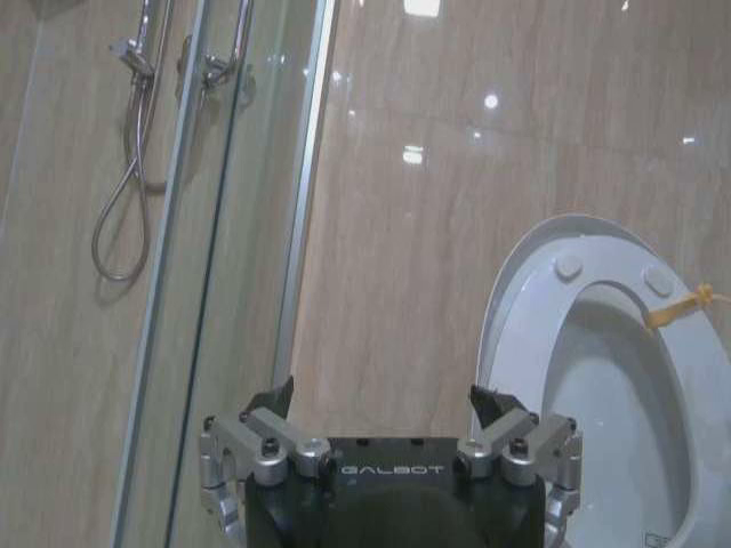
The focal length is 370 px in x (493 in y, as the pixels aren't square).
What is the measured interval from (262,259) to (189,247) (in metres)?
0.264

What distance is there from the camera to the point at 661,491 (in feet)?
1.832

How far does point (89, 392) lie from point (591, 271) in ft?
3.783

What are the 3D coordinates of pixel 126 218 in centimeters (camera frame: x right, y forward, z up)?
(-64.3, 99.9, 11.8)

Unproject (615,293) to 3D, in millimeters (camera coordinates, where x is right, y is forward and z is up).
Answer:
(402, 592, -20)

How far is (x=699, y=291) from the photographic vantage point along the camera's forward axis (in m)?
0.551

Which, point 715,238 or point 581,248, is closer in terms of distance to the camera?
point 581,248

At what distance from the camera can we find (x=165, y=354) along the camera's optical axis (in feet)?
1.440

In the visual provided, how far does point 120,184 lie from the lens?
0.996 metres

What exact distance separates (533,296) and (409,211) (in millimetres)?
408

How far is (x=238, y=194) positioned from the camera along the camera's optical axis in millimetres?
610

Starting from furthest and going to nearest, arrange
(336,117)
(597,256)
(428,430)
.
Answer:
(336,117) > (428,430) > (597,256)

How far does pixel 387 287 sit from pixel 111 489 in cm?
78.1

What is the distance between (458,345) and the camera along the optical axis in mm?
876

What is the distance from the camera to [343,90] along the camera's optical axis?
3.228 ft

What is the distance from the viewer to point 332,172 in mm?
954

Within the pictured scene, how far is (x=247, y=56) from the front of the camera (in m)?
0.641

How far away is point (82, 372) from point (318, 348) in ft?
2.055

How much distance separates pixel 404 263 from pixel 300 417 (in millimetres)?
368

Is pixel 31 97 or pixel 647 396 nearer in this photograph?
pixel 647 396

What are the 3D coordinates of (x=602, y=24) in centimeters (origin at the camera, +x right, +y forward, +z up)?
(60.7, 94.0, 48.5)

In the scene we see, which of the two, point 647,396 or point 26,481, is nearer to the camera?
point 647,396

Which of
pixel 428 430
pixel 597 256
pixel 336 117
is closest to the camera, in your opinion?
pixel 597 256
